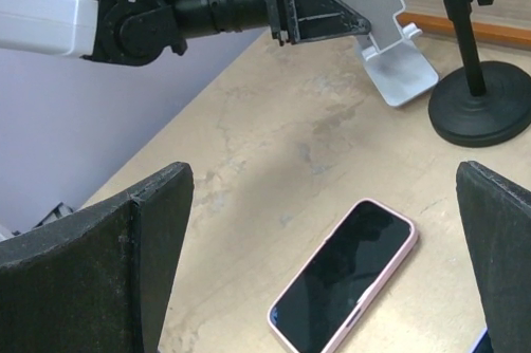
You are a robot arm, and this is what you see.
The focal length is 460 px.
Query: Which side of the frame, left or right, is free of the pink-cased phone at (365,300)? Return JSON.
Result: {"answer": "left"}
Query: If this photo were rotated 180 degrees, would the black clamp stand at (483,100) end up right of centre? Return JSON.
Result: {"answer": "no"}
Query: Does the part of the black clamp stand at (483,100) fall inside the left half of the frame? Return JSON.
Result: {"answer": "no"}
